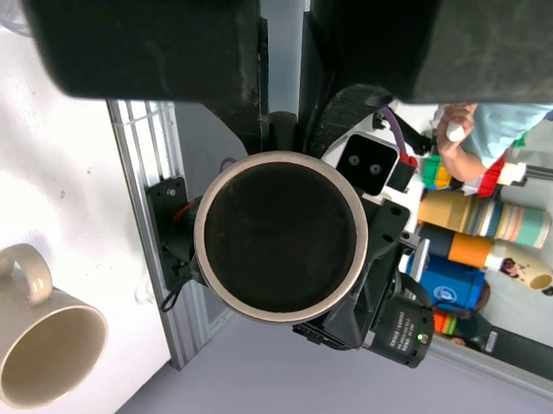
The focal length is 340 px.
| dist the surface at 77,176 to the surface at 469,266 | 267.3 centimetres |
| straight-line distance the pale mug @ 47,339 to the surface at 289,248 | 35.9 centimetres |
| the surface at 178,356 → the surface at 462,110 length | 93.9 centimetres |
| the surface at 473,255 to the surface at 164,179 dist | 240.3 centimetres |
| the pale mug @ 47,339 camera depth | 34.3 centimetres |
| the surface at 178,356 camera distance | 66.4 centimetres |
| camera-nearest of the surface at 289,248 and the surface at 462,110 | The surface at 289,248 |
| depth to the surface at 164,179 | 52.4 centimetres |
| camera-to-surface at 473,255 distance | 231.2 centimetres |
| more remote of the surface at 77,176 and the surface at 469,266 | The surface at 469,266 |
